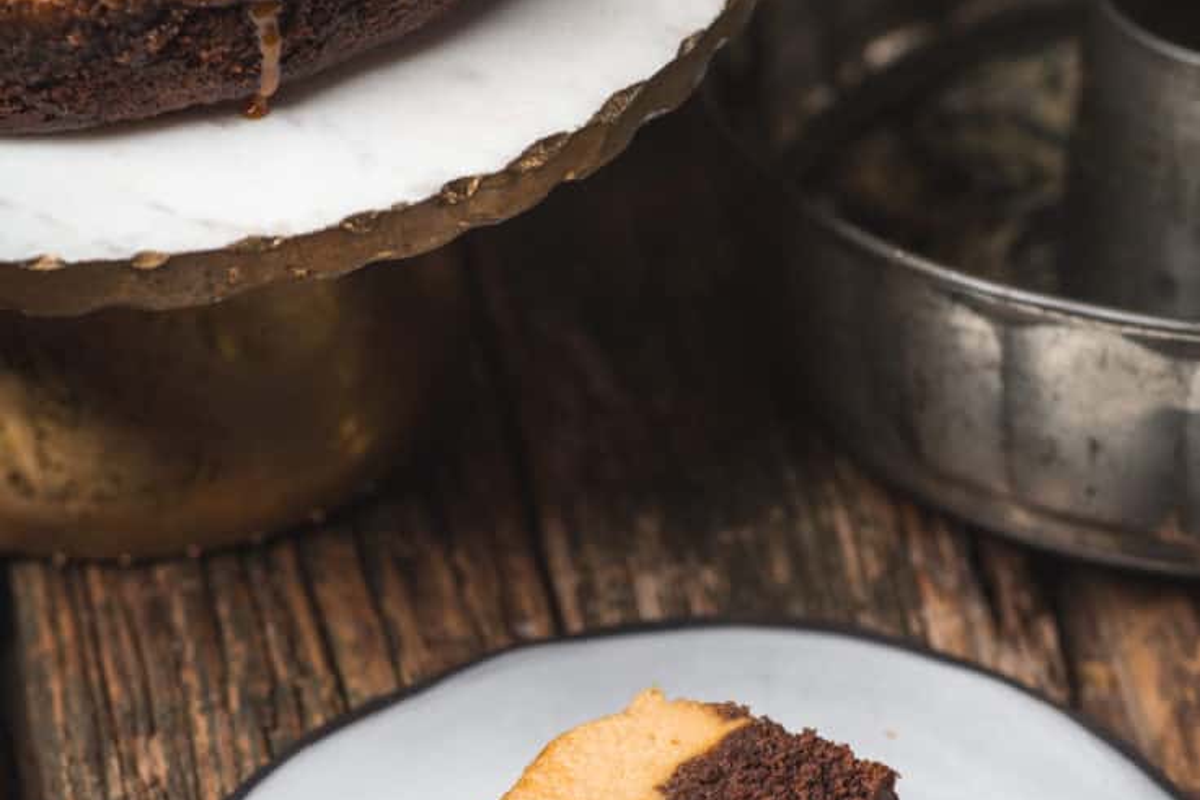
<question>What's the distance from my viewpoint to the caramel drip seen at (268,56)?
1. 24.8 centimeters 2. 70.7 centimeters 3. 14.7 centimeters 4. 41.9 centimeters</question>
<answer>2. 70.7 centimeters</answer>
